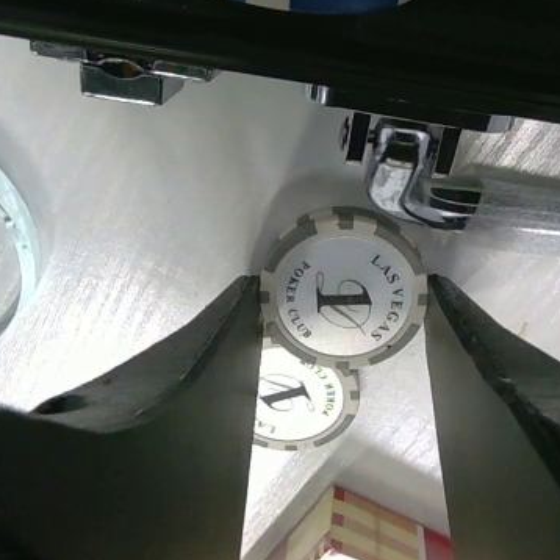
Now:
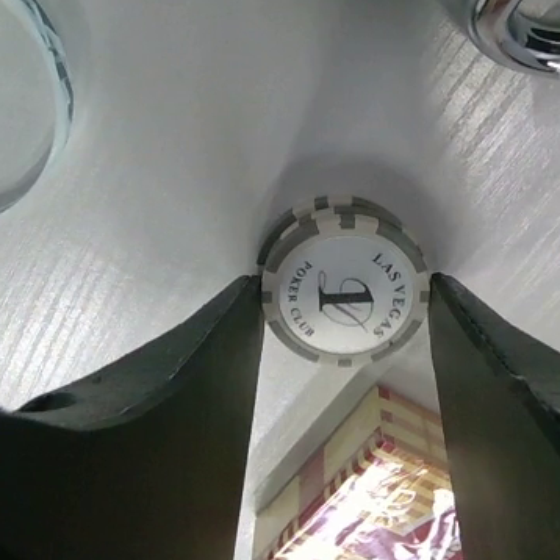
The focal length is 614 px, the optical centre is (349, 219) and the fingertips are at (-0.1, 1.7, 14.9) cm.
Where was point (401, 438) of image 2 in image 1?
[349, 543]
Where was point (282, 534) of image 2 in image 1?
out of view
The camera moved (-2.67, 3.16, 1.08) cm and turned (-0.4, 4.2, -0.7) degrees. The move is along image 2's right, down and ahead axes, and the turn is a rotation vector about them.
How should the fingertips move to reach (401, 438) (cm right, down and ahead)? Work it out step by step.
In image 1: (349, 543)
Lens distortion: small
With the camera's turn undone = (349, 543) rotated by (0.4, -4.2, 0.7) degrees = (300, 538)
Shift in x = 300 − 401 = -101 px
Pixels from centre = 300 − 349 = -49 px
Depth = (focal length × move right − pixels from centre × move ahead) ÷ shift = (614 × (-2.67) − (-49) × 1.08) ÷ (-101) = (-1639.38 − (-52.92)) ÷ (-101) = -1586.46 ÷ (-101) = 15.7 cm
Right of the camera = (x − centre x) × depth ÷ focal length = (401 − 349) × 15.7 ÷ 614 = 1.3 cm
Down from the camera = (y − centre y) × depth ÷ focal length = (438 − 219) × 15.7 ÷ 614 = 5.6 cm
Offset = (right, down, depth) − fingertips = (1.3, 5.6, 15.7) − (-0.1, 1.7, 14.9) = (1.4, 3.9, 0.8) cm
Would the fingertips close on that exact spot? no
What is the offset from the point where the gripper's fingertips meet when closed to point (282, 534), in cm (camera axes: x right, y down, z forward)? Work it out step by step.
In image 1: out of view, so can't triangulate
Depth by eye ≈ 17.0 cm
Right of the camera = (x − centre x) × depth ÷ focal length = (282 − 349) × 17.0 ÷ 614 = -1.9 cm
Down from the camera = (y − centre y) × depth ÷ focal length = (534 − 219) × 17.0 ÷ 614 = 8.7 cm
Offset = (right, down, depth) − fingertips = (-1.9, 8.7, 17.0) − (-0.1, 1.7, 14.9) = (-1.8, 7.0, 2.1) cm
Would the fingertips close on that exact spot? no
